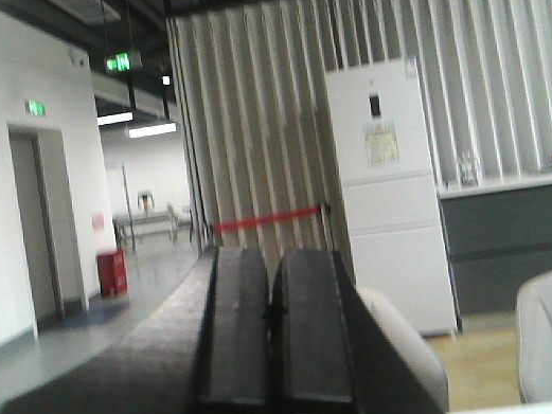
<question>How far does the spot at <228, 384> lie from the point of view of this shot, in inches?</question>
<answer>3.0 in</answer>
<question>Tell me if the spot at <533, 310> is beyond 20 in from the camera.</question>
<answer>Yes</answer>
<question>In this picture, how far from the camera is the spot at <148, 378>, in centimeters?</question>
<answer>7.1 cm</answer>
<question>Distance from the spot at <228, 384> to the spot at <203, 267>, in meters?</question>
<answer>0.031 m</answer>
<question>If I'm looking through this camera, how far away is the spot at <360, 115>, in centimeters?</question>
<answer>306.9 cm</answer>
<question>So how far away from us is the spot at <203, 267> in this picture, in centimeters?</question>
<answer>10.3 cm</answer>
